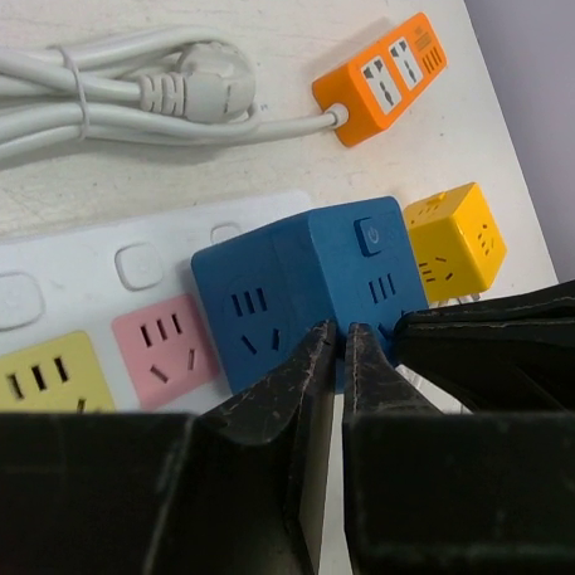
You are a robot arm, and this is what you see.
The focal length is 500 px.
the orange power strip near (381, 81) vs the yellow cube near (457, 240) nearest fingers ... the yellow cube
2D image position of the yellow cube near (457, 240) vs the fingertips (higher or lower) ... higher
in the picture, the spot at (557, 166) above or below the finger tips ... above
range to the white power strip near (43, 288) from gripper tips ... 9.2 centimetres
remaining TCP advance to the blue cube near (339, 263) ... 2.1 centimetres
